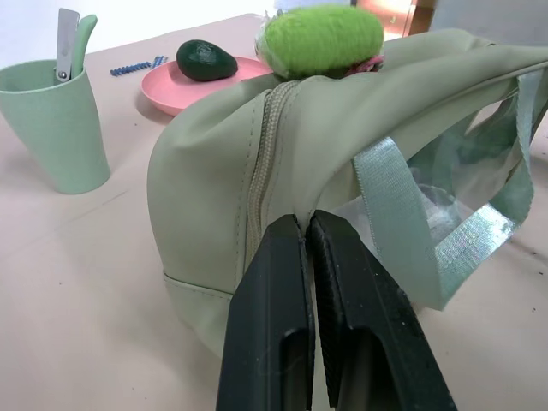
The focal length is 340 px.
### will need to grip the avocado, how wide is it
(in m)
0.05 m.

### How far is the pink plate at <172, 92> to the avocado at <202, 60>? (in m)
0.06 m.

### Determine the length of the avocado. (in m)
0.09 m.

